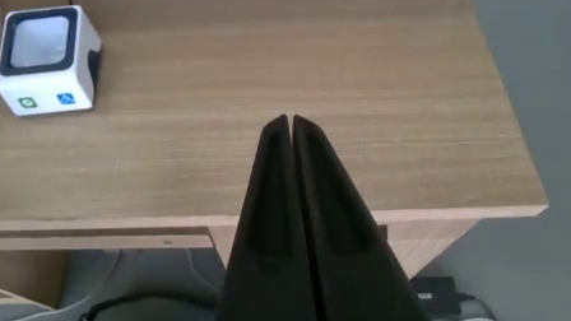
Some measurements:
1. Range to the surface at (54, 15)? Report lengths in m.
0.459 m
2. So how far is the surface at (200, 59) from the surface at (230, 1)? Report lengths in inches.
4.2 in
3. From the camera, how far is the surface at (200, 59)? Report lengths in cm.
50.6 cm
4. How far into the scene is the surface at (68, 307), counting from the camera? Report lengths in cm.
101.0 cm
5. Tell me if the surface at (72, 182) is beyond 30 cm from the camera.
yes
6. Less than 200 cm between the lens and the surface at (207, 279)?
yes
